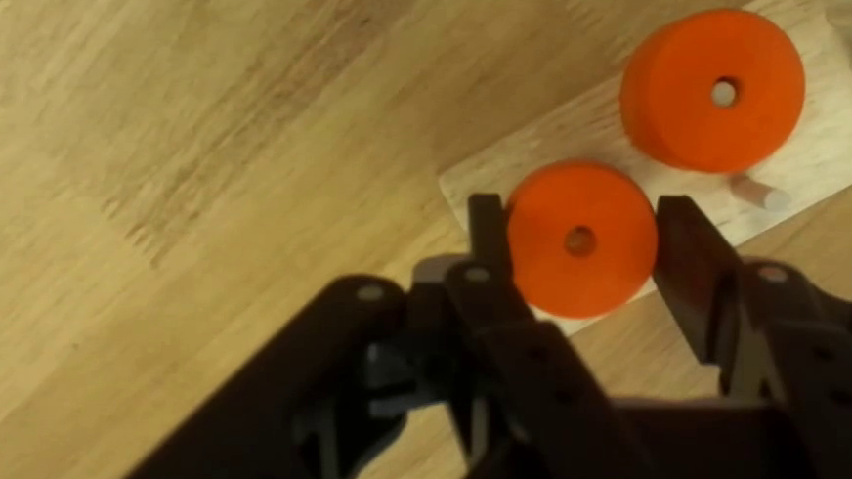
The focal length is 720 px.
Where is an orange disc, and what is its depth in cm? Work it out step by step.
Position in the image: (583, 239)
Opposite edges: (571, 161), (594, 316)
Apparent size = √((594 − 571)² + (316 − 161)²) = 157 px
Actual size ≈ 3.5 cm
Distance = focal length × actual size / apparent size = 720 × 3.5 / 157 = 16.1 cm
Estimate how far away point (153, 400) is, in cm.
20.1
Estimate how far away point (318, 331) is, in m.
0.108
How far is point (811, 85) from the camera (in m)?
0.186
